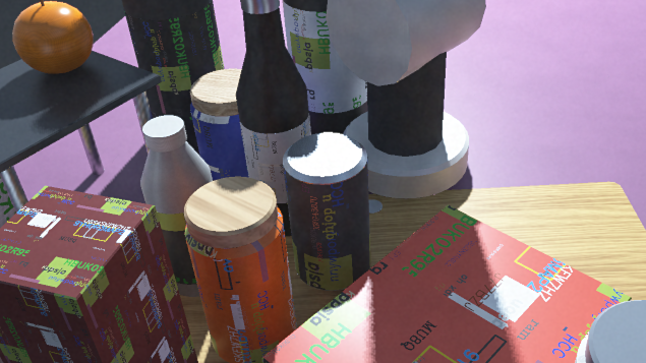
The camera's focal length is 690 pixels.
What's the camera's distance to the surface at 290,162?
(A) 52.4 centimeters (B) 33.8 centimeters
A
Let me know the depth of the surface at 256,264.
(A) 46.0 centimeters (B) 90.8 centimeters
A
What is the depth value of the bottle at 269,91?
(A) 55.1 centimeters (B) 110.5 centimeters
A
